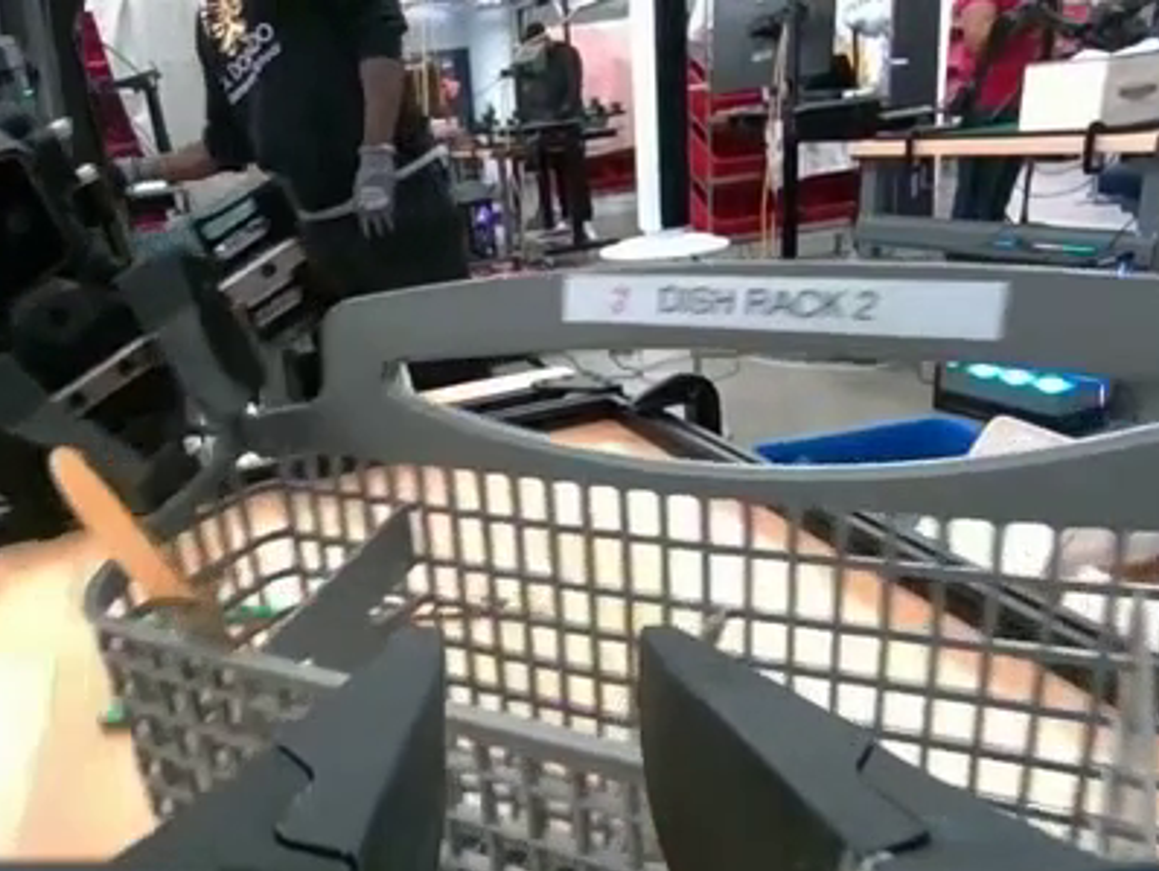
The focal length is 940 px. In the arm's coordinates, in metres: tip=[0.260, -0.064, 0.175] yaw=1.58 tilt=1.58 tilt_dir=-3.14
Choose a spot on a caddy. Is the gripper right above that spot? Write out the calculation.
Caddy: at (546, 796)
Where the gripper would land: below the image
Error right in the image ≈ 0.001 m
Error up in the image ≈ 0.071 m
Image right, in the arm's axes = (cos(yaw), sin(yaw)) = (cos(1.58), sin(1.58)) = (-0.009, 1.000)
Image up, in the arm's axes = (-sin(yaw), cos(yaw)) = (-1.000, -0.009)
Move = error right × image right + error up × image up = 0.001 × (-0.009, 1.000) + 0.071 × (-1.000, -0.009) = (-0.071, 0.000) m
Goal = tip + move = (0.260, -0.064) + (-0.071, 0.000) = (0.189, -0.064) m
Distance to move = √((-0.071)² + 0.000²) = 0.071 m
Lined up (within 0.02 m)? 0.071 ≥ 0.02, so no
